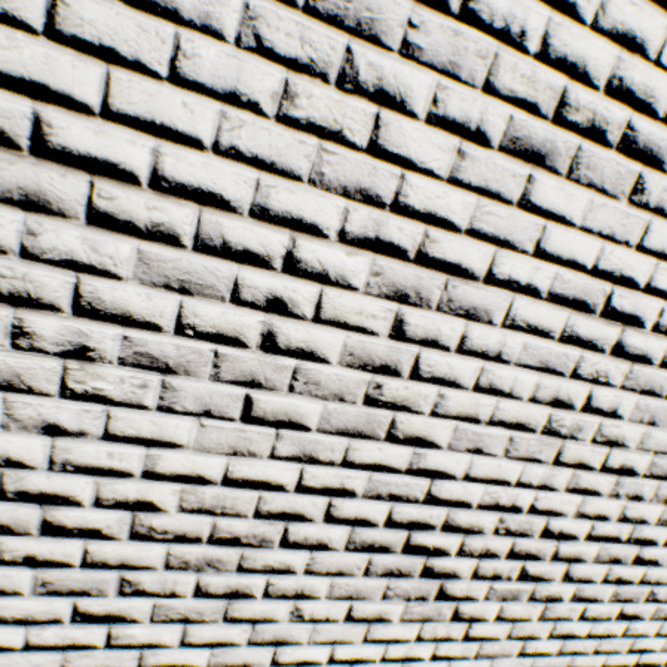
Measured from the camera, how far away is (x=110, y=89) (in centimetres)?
105

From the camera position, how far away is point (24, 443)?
120 centimetres

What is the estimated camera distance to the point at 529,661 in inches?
93.4

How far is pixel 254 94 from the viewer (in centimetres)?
116

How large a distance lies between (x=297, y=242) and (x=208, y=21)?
0.53 m

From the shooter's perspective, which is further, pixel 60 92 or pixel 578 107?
pixel 578 107

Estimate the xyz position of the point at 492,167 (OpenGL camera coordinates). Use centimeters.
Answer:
(44, 46, -145)

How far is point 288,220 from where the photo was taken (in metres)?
1.28

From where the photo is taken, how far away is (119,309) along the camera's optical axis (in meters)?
1.19

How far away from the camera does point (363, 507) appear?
66.4 inches

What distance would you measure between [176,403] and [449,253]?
918 mm

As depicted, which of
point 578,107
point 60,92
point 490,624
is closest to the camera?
point 60,92

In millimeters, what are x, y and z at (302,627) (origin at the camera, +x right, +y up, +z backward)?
(-125, -1150, -1777)

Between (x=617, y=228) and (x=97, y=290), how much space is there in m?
1.60

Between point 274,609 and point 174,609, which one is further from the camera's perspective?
point 274,609

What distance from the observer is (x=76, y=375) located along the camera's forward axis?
1.19m

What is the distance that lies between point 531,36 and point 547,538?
184 centimetres

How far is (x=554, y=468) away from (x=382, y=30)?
1.65 meters

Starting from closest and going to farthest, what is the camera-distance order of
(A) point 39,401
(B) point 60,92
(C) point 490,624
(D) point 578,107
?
(B) point 60,92, (A) point 39,401, (D) point 578,107, (C) point 490,624

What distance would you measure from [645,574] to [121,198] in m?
2.84

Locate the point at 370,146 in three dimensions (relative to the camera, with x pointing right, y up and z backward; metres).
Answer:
(0.09, 0.48, -1.30)

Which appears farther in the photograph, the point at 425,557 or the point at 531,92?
the point at 425,557

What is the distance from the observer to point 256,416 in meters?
1.42
